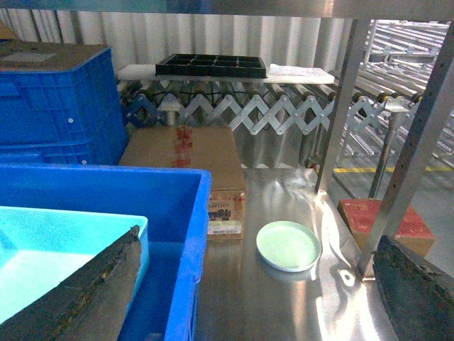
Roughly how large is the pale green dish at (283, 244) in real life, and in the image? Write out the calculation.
True size: about 18.4 cm
Endpoints: (257, 236), (319, 256)
Size in the image = sqrt((319 - 257)^2 + (256 - 236)^2) = 65 px
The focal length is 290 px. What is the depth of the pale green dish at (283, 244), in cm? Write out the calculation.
Depth = focal length * true size / size in the image = 290 * 18.4 / 65 = 82.1 cm
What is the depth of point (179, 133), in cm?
107.0
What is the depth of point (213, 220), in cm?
81.1
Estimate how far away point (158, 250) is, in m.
0.559
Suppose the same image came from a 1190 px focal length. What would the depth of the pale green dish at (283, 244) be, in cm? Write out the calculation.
Depth = focal length * true size / size in the image = 1190 * 18.4 / 65 = 336.9 cm
